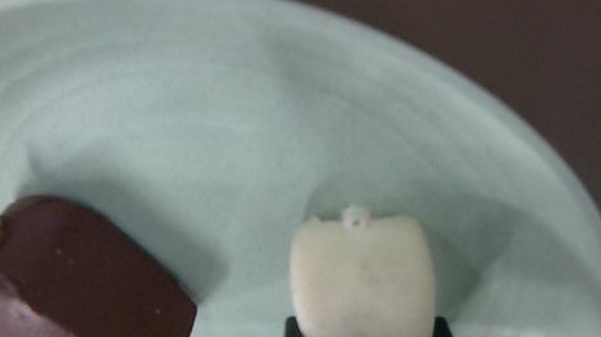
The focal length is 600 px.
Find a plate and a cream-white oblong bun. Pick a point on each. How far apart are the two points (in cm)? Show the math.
Plate: at (225, 86), depth: about 13.3 cm
Cream-white oblong bun: at (360, 280), depth: about 14.0 cm
Offset in the image plane: about 5.4 cm
Depth offset = 14.0 - 13.3 = 0.7 cm
Total distance = sqrt(offset in the image plane^2 + depth offset^2) = sqrt(5.4^2 + 0.7^2) = 5.4 cm
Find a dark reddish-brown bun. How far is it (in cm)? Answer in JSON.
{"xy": [68, 300], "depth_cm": 14.2}
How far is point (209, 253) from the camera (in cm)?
17.0
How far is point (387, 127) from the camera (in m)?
0.136
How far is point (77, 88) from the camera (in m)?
0.137
